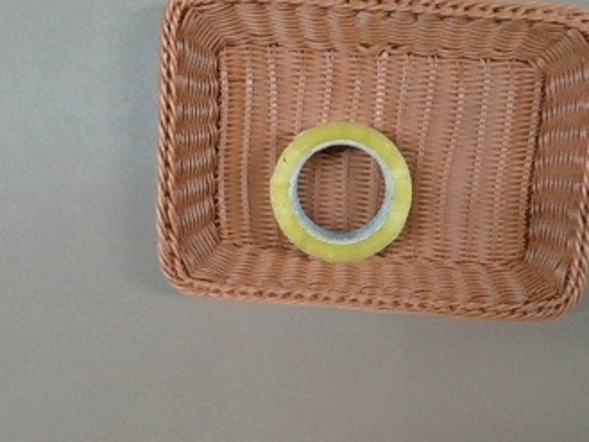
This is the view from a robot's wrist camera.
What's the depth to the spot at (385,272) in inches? about 23.2 inches
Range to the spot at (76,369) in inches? about 25.4 inches
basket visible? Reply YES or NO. YES
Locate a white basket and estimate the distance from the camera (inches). white basket not found
